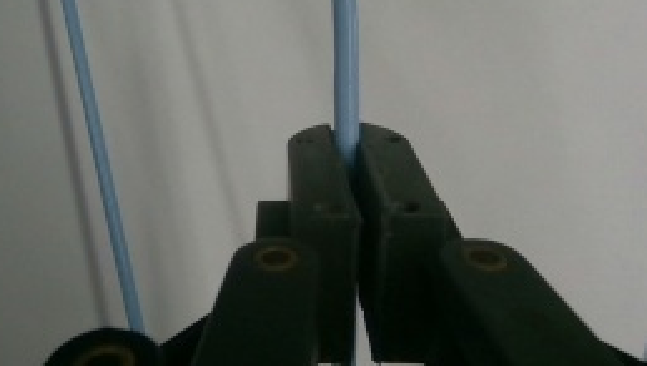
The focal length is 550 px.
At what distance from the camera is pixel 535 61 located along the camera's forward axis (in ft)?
0.91

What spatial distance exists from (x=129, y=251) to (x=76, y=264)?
0.02 m

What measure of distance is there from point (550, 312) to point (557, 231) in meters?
0.21

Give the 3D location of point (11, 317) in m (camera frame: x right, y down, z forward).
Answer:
(-0.118, 0.051, 0.202)

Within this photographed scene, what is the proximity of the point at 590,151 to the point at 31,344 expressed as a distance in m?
0.26

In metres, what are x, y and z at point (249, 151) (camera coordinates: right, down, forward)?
(-0.032, -0.014, 0.235)

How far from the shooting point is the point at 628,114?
0.28m

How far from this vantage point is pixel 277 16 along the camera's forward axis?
0.25m

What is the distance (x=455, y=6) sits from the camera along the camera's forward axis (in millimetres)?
272

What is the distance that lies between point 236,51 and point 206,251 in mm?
90

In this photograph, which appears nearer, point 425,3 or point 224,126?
point 224,126

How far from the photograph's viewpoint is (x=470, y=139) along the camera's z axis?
0.26 m

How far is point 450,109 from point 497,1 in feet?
0.22

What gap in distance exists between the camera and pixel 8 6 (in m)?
0.22

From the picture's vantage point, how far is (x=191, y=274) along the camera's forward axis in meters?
0.22

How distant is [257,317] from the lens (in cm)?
6.3

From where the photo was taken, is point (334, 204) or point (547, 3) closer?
point (334, 204)

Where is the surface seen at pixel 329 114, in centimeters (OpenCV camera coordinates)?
(0.2, -3.2, 24.6)

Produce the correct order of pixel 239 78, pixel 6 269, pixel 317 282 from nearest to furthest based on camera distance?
pixel 317 282
pixel 6 269
pixel 239 78

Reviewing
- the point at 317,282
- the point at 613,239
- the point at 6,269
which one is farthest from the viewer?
the point at 613,239

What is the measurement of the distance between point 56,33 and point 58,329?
123 mm

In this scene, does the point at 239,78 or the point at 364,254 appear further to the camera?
the point at 239,78

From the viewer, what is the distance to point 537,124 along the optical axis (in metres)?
0.27
